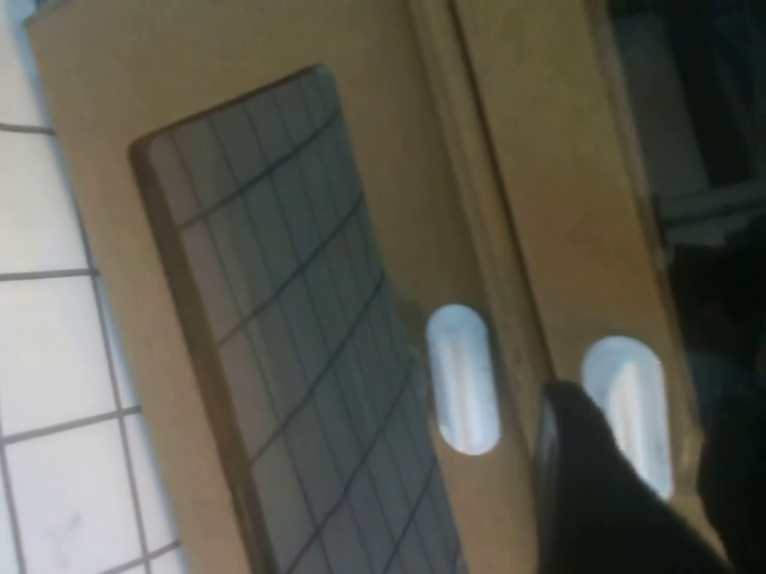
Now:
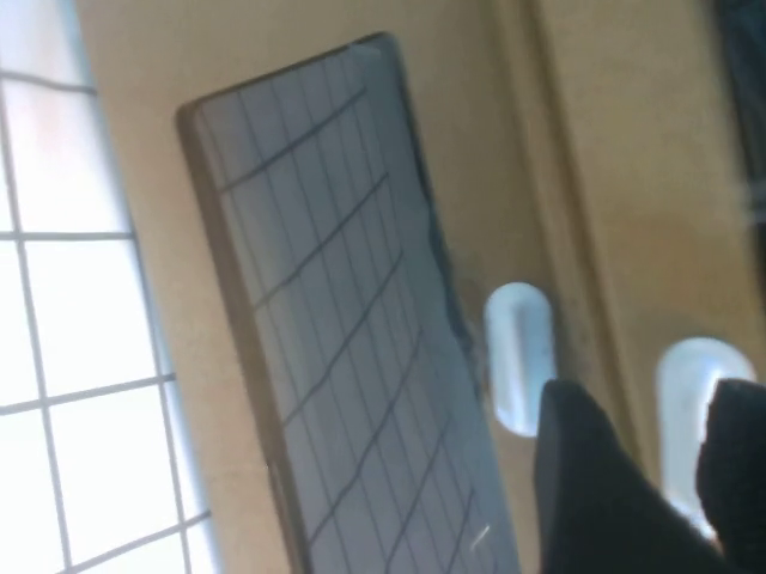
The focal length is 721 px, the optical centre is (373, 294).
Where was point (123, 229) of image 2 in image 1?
[85, 264]
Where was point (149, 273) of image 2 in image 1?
[110, 306]
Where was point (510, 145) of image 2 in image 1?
[438, 173]
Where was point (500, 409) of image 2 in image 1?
[443, 428]
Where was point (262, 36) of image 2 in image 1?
[204, 75]
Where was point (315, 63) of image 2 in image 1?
[254, 100]
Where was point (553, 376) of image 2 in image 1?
[492, 392]
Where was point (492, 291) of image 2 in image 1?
[431, 313]
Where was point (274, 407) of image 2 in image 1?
[234, 432]
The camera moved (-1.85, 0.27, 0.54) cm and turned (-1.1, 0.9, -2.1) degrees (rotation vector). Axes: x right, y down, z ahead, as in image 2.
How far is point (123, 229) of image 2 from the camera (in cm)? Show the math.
In image 1: (85, 264)
Lens distortion: small
Without the rotation = (85, 264) rotated by (1.1, -0.9, 2.1) degrees = (73, 239)
Shift in x = 73 - 123 = -50 px
Pixels from centre = 73 - 373 = -300 px
Depth = (focal length * move right - pixels from centre * move ahead) / shift = (721 * (-1.85) - (-300) * 0.54) / (-50) = (-1333.85 - (-162)) / (-50) = -1171.85 / (-50) = 23.4 cm
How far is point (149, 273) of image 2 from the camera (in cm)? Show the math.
In image 1: (110, 306)
Lens distortion: small
Without the rotation = (110, 306) rotated by (1.1, -0.9, 2.1) degrees = (97, 282)
Shift in x = 97 - 149 = -52 px
Pixels from centre = 97 - 373 = -276 px
Depth = (focal length * move right - pixels from centre * move ahead) / shift = (721 * (-1.85) - (-276) * 0.54) / (-52) = (-1333.85 - (-149.04)) / (-52) = -1184.81 / (-52) = 22.8 cm
